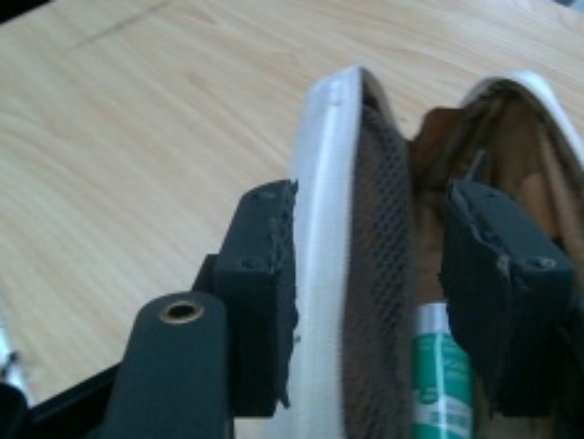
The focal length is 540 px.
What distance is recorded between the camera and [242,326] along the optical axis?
0.249 feet

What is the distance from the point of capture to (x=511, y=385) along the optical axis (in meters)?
0.076

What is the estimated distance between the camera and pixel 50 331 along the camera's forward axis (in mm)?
260

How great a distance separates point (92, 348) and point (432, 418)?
0.503 feet

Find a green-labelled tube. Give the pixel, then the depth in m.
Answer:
(442, 395), 0.201 m

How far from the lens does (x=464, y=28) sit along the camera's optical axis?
0.385m

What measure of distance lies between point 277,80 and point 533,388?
0.312 m

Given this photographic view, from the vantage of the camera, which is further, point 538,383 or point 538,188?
point 538,188

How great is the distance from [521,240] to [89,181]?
0.283 m

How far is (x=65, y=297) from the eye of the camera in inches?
10.66

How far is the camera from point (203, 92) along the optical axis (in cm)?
35.7

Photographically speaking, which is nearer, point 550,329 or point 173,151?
point 550,329

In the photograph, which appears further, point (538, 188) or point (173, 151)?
point (173, 151)

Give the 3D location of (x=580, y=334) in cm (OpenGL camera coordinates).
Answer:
(3.7, -1.5, -6.7)

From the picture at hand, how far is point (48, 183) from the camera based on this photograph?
0.317m

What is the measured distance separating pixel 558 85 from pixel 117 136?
0.944 ft

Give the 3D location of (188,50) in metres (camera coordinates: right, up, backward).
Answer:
(-0.074, 0.122, -0.387)

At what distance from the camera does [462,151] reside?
0.237 metres
